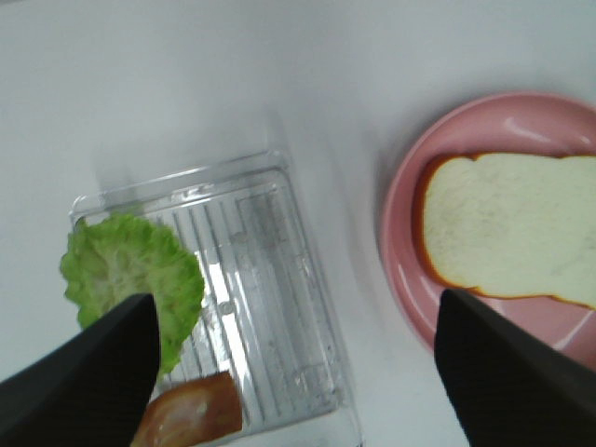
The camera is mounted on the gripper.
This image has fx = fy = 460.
<question>If the gripper moved a little to the right in this view, would it get closer to the lettuce?</question>
<answer>no</answer>
<question>If the arm jogs its gripper a bit to the right in the camera image, does that move it away from or toward the lettuce?</question>
<answer>away from</answer>
